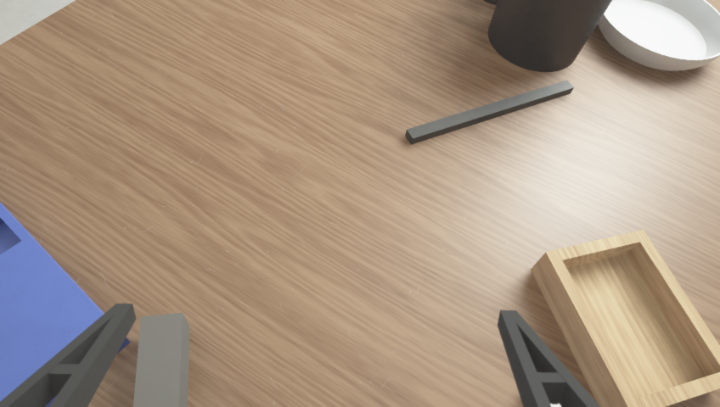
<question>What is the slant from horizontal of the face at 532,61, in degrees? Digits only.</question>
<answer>88</answer>
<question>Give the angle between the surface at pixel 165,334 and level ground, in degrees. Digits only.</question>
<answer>0</answer>
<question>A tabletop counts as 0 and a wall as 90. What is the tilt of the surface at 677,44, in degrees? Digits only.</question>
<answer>0</answer>
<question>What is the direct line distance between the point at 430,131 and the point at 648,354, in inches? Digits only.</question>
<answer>7.3</answer>
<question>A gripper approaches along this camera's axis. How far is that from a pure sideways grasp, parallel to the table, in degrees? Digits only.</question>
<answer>56</answer>
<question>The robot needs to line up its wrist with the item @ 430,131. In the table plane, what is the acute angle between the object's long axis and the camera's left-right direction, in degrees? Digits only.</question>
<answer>26</answer>
